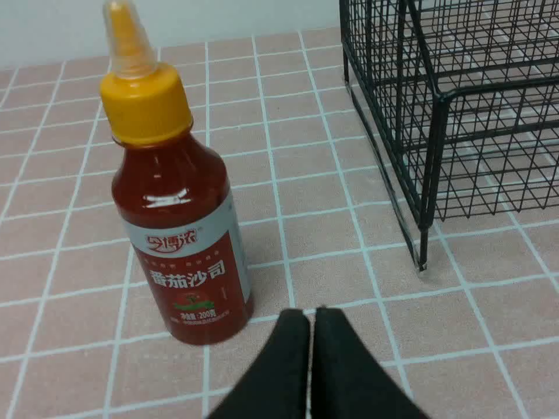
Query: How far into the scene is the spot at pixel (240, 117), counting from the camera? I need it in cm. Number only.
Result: 45.3
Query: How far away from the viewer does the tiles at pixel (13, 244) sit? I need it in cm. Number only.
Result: 35.8
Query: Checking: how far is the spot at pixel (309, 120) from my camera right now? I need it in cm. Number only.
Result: 44.0
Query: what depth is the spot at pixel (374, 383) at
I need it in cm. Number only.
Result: 8.2
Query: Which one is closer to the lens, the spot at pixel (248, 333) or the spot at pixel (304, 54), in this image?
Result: spot at pixel (248, 333)
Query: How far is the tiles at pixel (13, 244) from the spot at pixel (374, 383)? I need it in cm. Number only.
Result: 33.5
